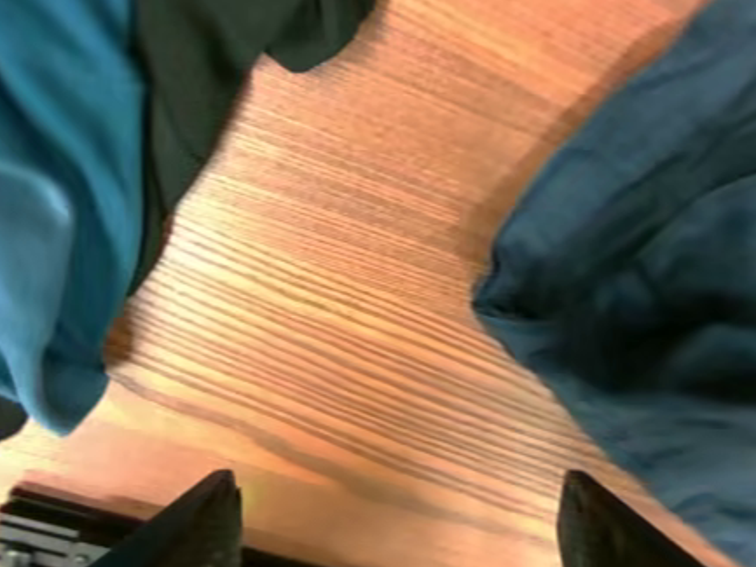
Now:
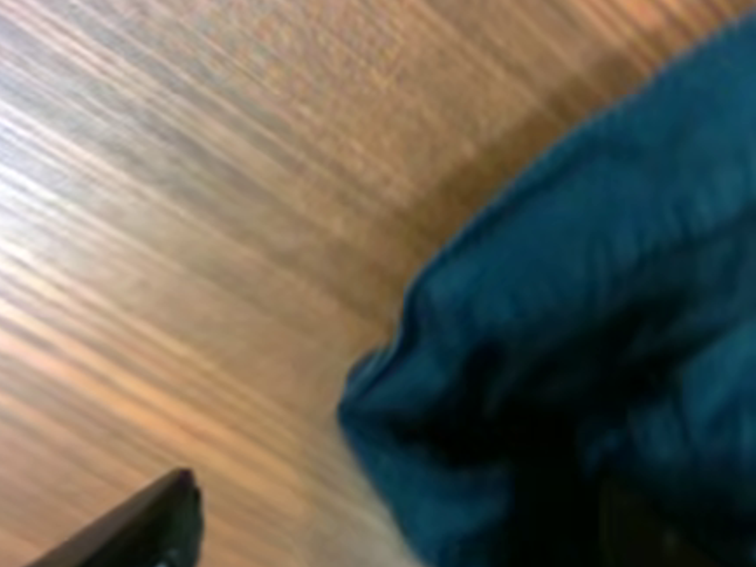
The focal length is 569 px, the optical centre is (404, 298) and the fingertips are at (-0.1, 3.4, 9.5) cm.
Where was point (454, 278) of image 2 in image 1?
[514, 231]
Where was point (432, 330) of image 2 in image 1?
[505, 258]
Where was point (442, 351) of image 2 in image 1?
[513, 268]
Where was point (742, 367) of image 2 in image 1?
[674, 245]
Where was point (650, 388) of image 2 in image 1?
[623, 266]
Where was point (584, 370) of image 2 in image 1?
[590, 262]
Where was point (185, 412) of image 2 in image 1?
[390, 327]
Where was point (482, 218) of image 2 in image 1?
[521, 200]
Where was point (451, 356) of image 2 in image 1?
[518, 270]
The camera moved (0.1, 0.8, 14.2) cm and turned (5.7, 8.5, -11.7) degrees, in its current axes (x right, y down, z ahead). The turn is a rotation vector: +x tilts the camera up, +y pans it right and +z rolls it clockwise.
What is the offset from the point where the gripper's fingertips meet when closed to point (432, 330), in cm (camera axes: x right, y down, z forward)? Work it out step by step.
In image 1: (505, 258)
Lens distortion: small, but the parallax is too slight for a reliable depth
Estimated depth ≈ 13.4 cm
Right of the camera = (x - centre x) * depth / focal length = (432 - 404) * 13.4 / 569 = 0.7 cm
Down from the camera = (y - centre y) * depth / focal length = (330 - 298) * 13.4 / 569 = 0.8 cm
From the fingertips = (right, down, depth) - fingertips = (0.7, 0.8, 13.4) - (-0.1, 3.4, 9.5) = (0.8, -2.6, 3.9) cm
Between the fingers? no
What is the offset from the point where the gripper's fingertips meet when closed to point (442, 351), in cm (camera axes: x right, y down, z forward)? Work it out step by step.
In image 1: (513, 268)
Lens distortion: small, but the parallax is too slight for a reliable depth
Estimated depth ≈ 13.6 cm
Right of the camera = (x - centre x) * depth / focal length = (442 - 404) * 13.6 / 569 = 0.9 cm
Down from the camera = (y - centre y) * depth / focal length = (351 - 298) * 13.6 / 569 = 1.3 cm
From the fingertips = (right, down, depth) - fingertips = (0.9, 1.3, 13.6) - (-0.1, 3.4, 9.5) = (1.0, -2.1, 4.1) cm
Between the fingers? no
